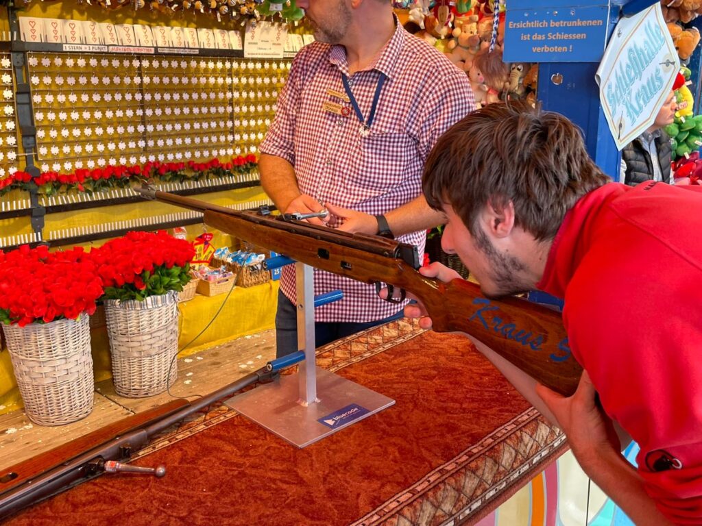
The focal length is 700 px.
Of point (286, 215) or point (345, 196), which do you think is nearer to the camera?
point (286, 215)

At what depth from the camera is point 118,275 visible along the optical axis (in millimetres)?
2607

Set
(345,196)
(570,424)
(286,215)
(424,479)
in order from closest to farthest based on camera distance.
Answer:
(570,424)
(424,479)
(286,215)
(345,196)

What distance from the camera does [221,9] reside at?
3.58 m

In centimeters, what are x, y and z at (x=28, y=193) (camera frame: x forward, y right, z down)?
(314, -146, -31)

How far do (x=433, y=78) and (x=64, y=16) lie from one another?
7.01 ft

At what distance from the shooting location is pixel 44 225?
3207mm

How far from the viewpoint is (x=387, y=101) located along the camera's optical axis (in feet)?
5.81

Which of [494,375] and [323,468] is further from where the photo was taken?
[494,375]

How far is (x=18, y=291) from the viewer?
2375 millimetres

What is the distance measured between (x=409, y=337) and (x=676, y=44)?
2.32 meters

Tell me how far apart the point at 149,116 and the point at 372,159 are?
6.72 feet

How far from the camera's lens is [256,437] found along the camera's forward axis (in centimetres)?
134

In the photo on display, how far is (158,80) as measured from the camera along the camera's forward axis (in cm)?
346

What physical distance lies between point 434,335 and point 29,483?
1.06m

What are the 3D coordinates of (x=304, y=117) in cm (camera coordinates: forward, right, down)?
(194, -13, -41)

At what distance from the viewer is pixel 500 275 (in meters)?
1.06

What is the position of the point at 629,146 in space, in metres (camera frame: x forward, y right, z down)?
(2.60, 1.04, -0.44)

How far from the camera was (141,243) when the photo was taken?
2771 mm

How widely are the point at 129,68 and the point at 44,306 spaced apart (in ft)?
4.82

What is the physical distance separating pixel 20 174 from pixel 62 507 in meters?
2.29

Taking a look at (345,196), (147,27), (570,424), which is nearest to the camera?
(570,424)

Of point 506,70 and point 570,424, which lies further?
point 506,70
